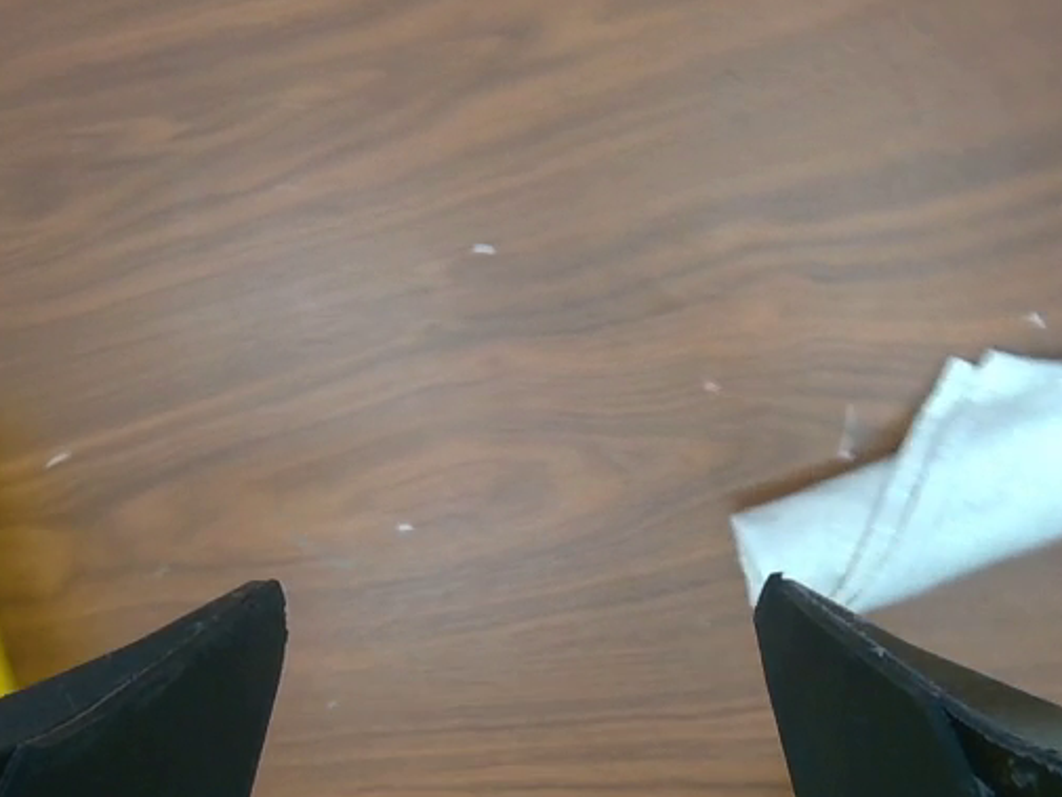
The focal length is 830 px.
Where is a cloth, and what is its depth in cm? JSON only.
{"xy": [1025, 453], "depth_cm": 30.8}
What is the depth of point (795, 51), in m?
0.331
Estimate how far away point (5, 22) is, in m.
0.421
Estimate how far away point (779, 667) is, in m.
0.136
